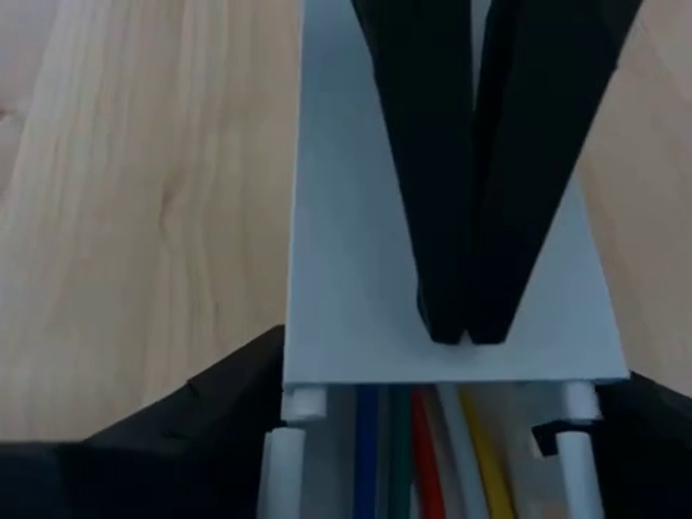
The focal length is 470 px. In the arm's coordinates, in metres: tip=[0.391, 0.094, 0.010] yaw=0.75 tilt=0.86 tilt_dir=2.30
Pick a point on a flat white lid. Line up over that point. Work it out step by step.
Flat white lid: at (379, 216)
Spot straight below the gripper: (411, 345)
Gap right in the picture ~ -0.008 m
Gap up in the picture ~ 0.012 m
Picture right, in the arm's axes = (cos(yaw), sin(yaw)) = (cos(0.75), sin(0.75)) = (0.732, 0.682)
Picture up, in the arm's axes = (-sin(yaw), cos(yaw)) = (-0.682, 0.732)
Move = gap right * picture right + gap up * picture up = -0.008 * (0.732, 0.682) + 0.012 * (-0.682, 0.732) = (-0.014, 0.003) m
Target = tip + move = (0.391, 0.094) + (-0.014, 0.003) = (0.377, 0.097) m
Length of the move = sqrt((-0.014)**2 + 0.003**2) = 0.014 m
Already lined up (within 0.02 m)? 0.014 < 0.02, so yes
